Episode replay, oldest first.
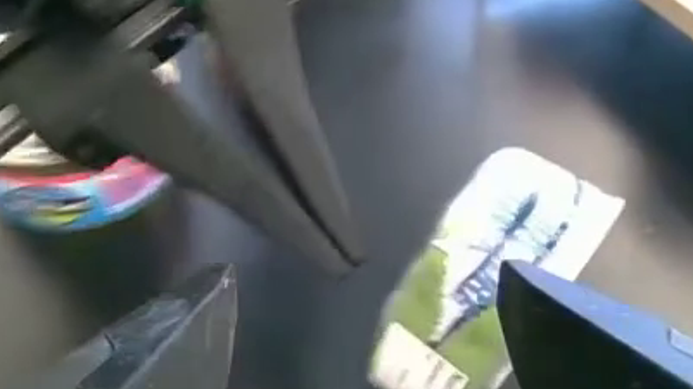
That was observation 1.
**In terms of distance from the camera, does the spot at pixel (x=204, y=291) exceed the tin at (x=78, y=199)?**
no

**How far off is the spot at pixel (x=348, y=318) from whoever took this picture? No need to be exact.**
21 cm

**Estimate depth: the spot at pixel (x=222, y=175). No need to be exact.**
13 cm

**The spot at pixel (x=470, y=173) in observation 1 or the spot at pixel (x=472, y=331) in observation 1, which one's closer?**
the spot at pixel (x=472, y=331) in observation 1

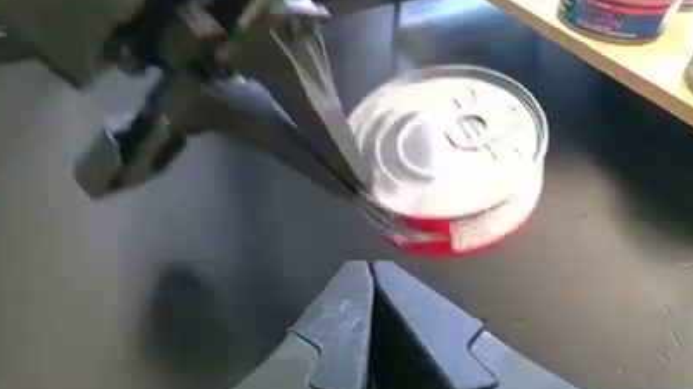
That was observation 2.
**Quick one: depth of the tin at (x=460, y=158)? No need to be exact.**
23 cm

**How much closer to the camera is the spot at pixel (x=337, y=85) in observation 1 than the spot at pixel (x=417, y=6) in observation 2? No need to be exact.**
26 cm

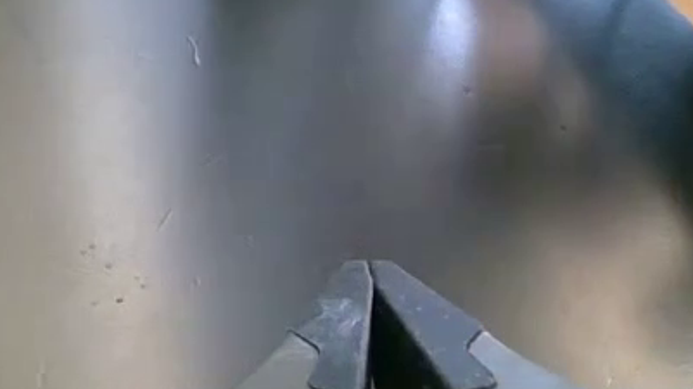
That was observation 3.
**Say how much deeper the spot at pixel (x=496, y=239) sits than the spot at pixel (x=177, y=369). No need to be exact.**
6 cm

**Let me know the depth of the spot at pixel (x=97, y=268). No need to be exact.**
16 cm

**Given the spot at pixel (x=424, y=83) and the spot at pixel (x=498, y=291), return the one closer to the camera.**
the spot at pixel (x=498, y=291)

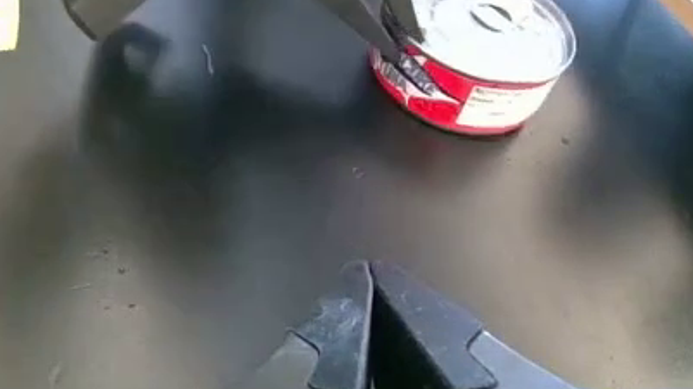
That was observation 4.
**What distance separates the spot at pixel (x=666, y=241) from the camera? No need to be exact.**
24 cm

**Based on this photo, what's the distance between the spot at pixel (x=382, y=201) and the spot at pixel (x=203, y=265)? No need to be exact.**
7 cm

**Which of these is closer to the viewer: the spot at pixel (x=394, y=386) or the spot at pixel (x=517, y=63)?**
the spot at pixel (x=394, y=386)

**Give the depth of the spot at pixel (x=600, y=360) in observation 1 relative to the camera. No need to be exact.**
8 cm

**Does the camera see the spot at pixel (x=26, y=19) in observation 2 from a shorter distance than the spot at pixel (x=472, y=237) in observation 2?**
yes

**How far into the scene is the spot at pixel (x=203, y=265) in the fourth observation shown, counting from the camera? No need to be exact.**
18 cm

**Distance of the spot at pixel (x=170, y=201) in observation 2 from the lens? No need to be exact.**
33 cm

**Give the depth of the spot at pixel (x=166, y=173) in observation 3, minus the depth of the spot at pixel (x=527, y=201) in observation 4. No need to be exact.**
-4 cm

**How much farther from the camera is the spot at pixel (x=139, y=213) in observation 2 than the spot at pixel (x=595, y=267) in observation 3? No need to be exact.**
11 cm

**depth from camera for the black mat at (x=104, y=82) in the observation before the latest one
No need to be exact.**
21 cm

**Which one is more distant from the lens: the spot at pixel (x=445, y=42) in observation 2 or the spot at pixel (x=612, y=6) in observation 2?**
the spot at pixel (x=445, y=42) in observation 2

